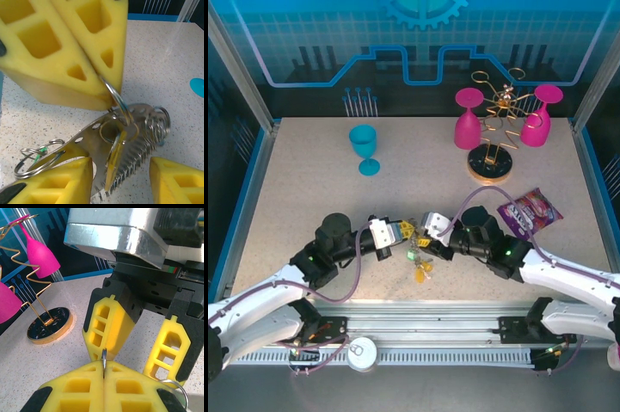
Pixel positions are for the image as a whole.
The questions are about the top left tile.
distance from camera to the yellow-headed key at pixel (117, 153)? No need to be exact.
3 inches

